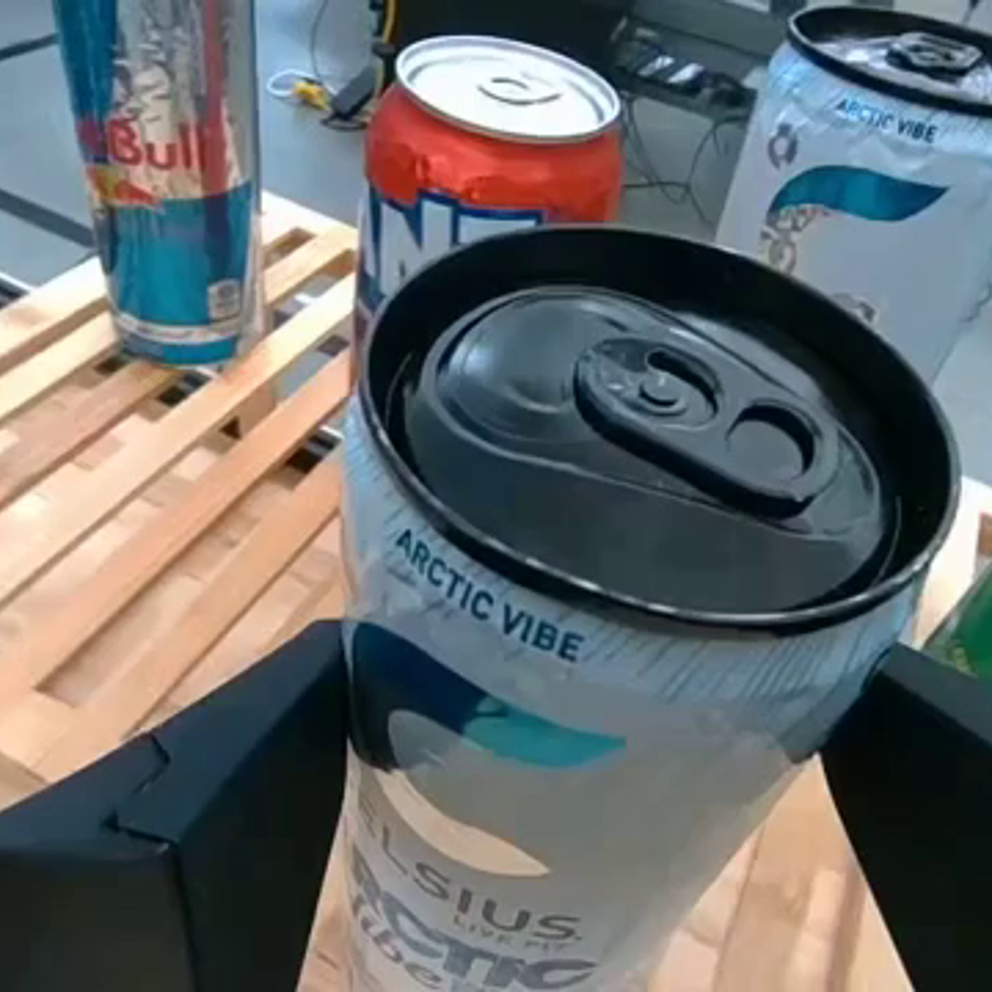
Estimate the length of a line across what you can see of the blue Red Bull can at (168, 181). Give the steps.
Actual span ≈ 4.8 cm
Edge pixels: (89, 184), (254, 179)
Span in pixels = √((254 − 89)² + (184 − 179)²) = 165 px
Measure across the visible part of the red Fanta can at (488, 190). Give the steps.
Actual span ≈ 6.0 cm
Edge pixels: (369, 186), (619, 195)
Span in pixels = √((619 − 369)² + (195 − 186)²) = 250 px
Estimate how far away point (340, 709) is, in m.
0.095
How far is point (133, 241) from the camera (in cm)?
27.0
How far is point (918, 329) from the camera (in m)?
0.174
